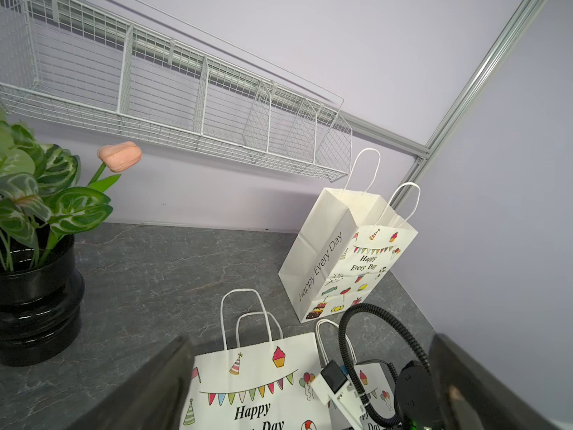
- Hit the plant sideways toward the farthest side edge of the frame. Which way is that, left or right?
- right
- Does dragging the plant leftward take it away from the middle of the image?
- yes
